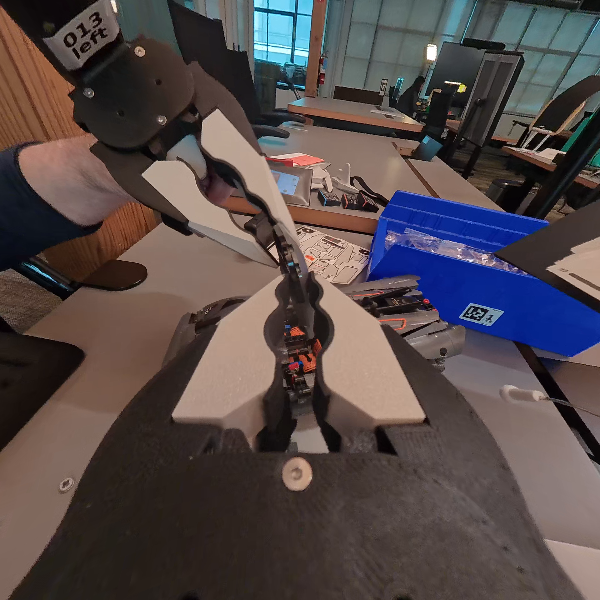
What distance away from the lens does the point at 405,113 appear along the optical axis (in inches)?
165.20

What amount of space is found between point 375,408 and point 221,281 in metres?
0.338

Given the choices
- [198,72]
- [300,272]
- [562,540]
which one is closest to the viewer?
[300,272]

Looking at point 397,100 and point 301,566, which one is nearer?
point 301,566

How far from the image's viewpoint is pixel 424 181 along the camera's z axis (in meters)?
0.792

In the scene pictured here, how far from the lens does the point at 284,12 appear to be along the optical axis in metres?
4.735

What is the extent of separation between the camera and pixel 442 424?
6.2cm

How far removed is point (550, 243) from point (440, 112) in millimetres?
4571

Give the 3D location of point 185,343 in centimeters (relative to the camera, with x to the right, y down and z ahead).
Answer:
(-10.8, 4.1, 23.6)

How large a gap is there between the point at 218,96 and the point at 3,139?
0.503m

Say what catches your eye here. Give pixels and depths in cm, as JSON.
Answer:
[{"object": "blue bin", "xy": [471, 292], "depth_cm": 30.8}, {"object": "pale tabletop", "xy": [156, 292], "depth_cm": 33.8}, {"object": "sticker sheet", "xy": [331, 256], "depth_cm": 45.2}]

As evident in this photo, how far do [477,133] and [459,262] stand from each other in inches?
52.66

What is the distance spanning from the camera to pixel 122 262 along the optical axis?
367 mm

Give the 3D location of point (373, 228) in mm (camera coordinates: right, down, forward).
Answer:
(154, -150, 528)

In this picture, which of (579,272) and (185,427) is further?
(579,272)

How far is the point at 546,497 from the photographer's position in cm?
20.9

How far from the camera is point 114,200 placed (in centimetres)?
25.9

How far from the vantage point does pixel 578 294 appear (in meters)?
0.150
